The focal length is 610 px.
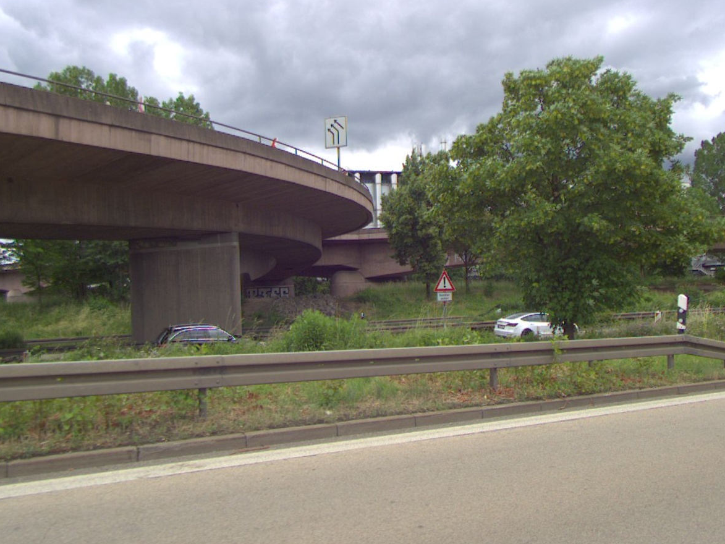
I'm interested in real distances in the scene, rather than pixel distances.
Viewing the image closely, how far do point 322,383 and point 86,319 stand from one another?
37471mm

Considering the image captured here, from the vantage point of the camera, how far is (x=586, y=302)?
15.8 metres

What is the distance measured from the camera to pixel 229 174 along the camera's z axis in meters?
24.2

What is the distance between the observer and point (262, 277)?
228ft

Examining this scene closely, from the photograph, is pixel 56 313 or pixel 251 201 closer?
pixel 251 201

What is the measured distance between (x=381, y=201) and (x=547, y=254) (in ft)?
139

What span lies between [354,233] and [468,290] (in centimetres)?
1860

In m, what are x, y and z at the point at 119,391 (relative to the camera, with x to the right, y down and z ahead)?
(-2.42, 1.14, 5.94)

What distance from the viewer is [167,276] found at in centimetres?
2751

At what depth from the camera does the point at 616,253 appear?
55.3ft

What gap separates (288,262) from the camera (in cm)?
5910

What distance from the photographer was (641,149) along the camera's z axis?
51.4 feet

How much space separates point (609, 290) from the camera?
15.6 meters

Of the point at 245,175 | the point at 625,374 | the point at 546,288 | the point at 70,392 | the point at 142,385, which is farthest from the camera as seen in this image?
the point at 245,175

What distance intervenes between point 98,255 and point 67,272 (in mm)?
3871

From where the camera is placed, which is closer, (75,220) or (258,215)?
(75,220)

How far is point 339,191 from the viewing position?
32.0 meters

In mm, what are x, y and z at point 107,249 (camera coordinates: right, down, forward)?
(-18838, -1613, 44195)

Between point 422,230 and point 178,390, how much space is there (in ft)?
154

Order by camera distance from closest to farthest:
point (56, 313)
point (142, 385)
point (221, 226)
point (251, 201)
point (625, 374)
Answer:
point (142, 385) → point (625, 374) → point (221, 226) → point (251, 201) → point (56, 313)

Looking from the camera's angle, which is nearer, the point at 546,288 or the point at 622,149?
the point at 622,149

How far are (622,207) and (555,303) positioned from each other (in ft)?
10.0

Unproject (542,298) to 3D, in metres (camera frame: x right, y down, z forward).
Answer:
(4.91, 0.72, 16.89)
